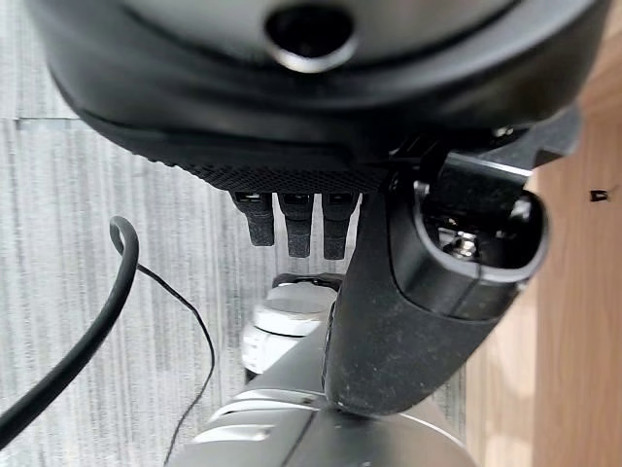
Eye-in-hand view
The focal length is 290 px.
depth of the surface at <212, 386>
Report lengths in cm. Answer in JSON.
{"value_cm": 57.0}

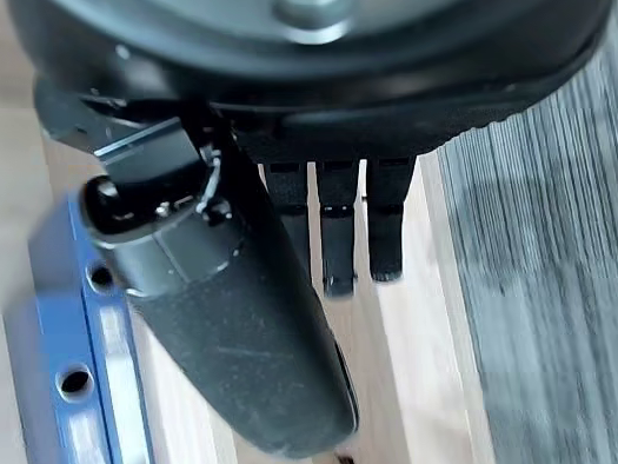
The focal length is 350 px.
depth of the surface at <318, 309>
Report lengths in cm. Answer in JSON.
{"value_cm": 8.2}

